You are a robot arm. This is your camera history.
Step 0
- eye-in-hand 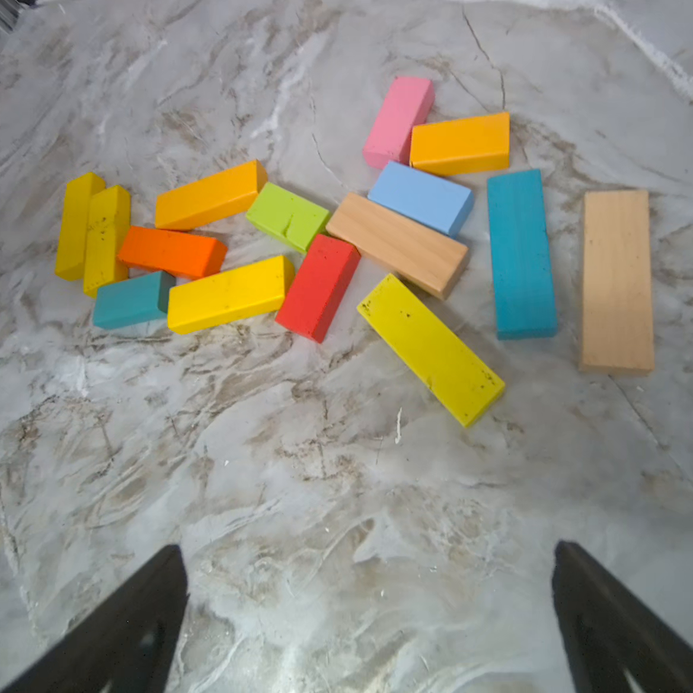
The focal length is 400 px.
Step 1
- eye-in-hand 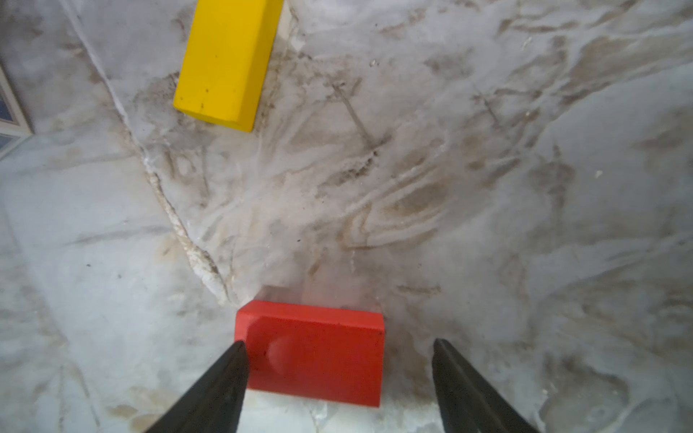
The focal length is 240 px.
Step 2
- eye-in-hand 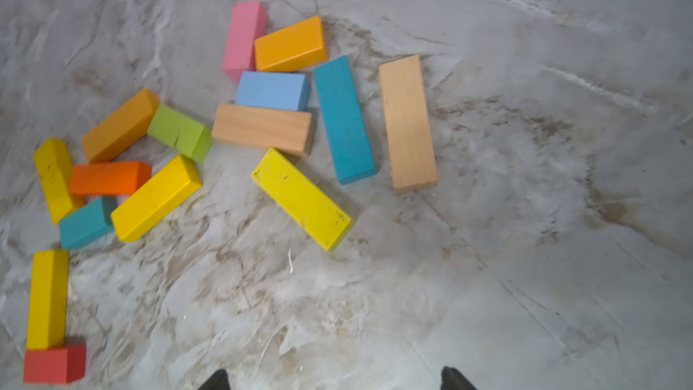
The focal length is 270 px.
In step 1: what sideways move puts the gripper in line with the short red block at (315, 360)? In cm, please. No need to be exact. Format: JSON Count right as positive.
{"right_cm": -1}

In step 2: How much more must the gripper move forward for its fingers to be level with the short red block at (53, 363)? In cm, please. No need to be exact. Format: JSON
{"result_cm": 11}

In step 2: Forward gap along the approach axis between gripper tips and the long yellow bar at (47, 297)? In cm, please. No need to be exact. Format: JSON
{"result_cm": 14}

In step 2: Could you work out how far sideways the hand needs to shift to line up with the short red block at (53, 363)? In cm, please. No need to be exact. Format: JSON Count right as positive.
{"right_cm": -27}

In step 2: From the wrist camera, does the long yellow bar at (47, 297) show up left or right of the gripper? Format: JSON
{"result": "left"}

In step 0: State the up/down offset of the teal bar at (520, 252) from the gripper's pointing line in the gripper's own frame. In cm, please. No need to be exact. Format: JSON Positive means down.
{"down_cm": -3}

